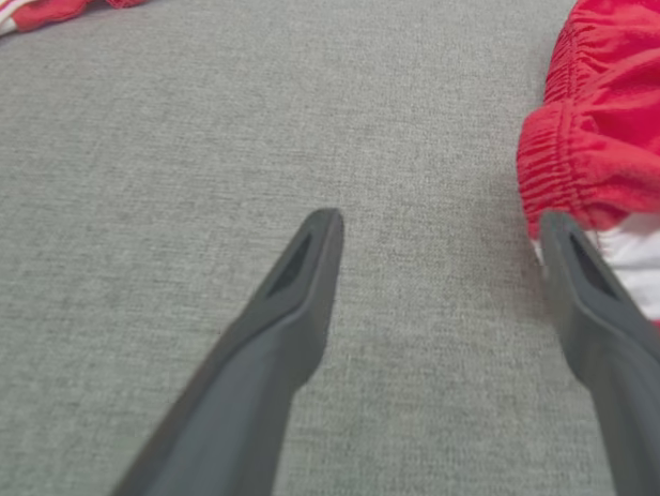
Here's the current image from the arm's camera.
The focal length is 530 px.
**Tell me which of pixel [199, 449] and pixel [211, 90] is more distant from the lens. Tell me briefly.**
As for pixel [199, 449] and pixel [211, 90], the farther away is pixel [211, 90].

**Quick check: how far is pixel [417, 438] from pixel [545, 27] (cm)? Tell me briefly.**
Pixel [545, 27] lies at a distance from pixel [417, 438] of about 22.2 centimeters.

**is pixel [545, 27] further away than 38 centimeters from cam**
no

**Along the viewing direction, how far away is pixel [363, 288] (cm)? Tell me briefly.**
In this image, the depth of pixel [363, 288] is roughly 16.0 centimeters.

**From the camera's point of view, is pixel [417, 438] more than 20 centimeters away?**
no

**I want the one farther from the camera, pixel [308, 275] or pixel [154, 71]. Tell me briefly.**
Between pixel [308, 275] and pixel [154, 71], the object deeper in the scene is pixel [154, 71].

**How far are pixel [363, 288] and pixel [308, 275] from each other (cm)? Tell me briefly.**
The Euclidean distance from pixel [363, 288] to pixel [308, 275] measures 7.2 centimeters.

